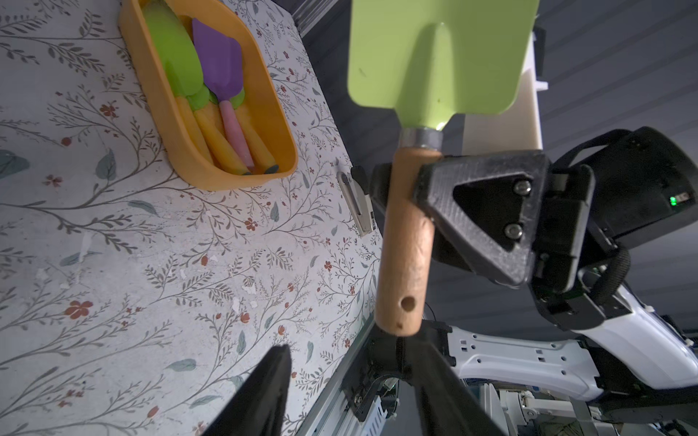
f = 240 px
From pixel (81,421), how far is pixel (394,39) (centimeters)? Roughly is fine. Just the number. 31
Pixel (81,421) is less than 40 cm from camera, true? Yes
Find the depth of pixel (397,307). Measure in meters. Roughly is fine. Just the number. 0.11
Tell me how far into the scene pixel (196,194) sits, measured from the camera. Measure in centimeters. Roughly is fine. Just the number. 29
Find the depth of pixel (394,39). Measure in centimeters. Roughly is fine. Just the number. 10
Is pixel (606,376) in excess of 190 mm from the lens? Yes
